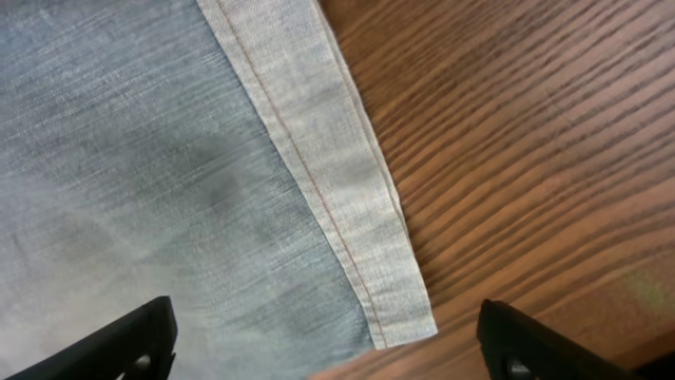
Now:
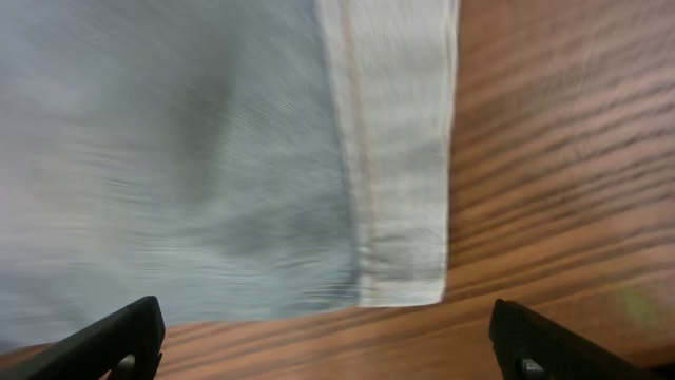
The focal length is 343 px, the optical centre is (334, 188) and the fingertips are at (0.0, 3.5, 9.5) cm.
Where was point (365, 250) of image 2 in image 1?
[366, 305]
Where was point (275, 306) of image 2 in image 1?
[312, 362]
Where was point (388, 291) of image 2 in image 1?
[393, 333]
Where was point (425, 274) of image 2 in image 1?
[417, 314]
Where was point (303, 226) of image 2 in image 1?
[315, 298]
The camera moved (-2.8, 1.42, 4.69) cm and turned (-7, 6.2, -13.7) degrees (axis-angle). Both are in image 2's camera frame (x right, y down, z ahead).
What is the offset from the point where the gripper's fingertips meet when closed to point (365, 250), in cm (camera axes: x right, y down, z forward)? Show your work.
In image 1: (366, 305)
Lens distortion: small
Without the rotation = (366, 305) rotated by (7, -6.2, 13.7) degrees = (306, 260)
Shift in x = 306 - 365 = -59 px
Pixels from centre = 306 - 334 = -28 px
Depth = (focal length · move right - pixels from centre · move ahead) / shift = (343 · (-2.8) - (-28) · 4.69) / (-59) = (-960.4 - (-131.32)) / (-59) = -829.08 / (-59) = 14.1 cm
Right of the camera = (x - centre x) · depth / focal length = (365 - 334) · 14.1 / 343 = 1.3 cm
Down from the camera = (y - centre y) · depth / focal length = (250 - 188) · 14.1 / 343 = 2.5 cm
From the fingertips = (right, down, depth) - fingertips = (1.3, 2.5, 14.1) - (0.0, 3.5, 9.5) = (1.3, -1.0, 4.6) cm
Between the fingers? no
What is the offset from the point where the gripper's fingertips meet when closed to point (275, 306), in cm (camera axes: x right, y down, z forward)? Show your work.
In image 1: (312, 362)
Lens distortion: small
Without the rotation = (312, 362) rotated by (7, -6.2, 13.7) degrees = (242, 301)
Shift in x = 242 - 275 = -33 px
Pixels from centre = 242 - 334 = -92 px
Depth = (focal length · move right - pixels from centre · move ahead) / shift = (343 · (-2.8) - (-92) · 4.69) / (-33) = (-960.4 - (-431.48)) / (-33) = -528.92 / (-33) = 16.0 cm
Right of the camera = (x - centre x) · depth / focal length = (275 - 334) · 16.0 / 343 = -2.8 cm
Down from the camera = (y - centre y) · depth / focal length = (306 - 188) · 16.0 / 343 = 5.5 cm
From the fingertips = (right, down, depth) - fingertips = (-2.8, 5.5, 16.0) - (0.0, 3.5, 9.5) = (-2.8, 2.0, 6.5) cm
Between the fingers? no
